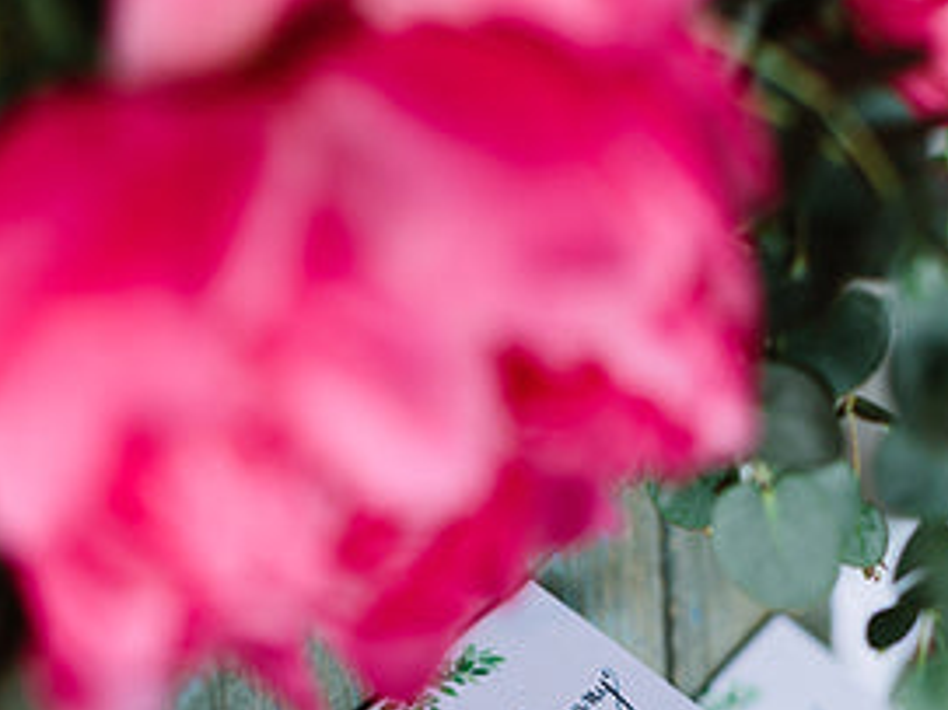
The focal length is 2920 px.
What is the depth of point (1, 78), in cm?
38.3
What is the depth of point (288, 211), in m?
0.352
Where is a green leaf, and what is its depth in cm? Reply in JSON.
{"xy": [785, 536], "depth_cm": 48.9}
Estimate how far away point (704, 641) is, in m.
0.701
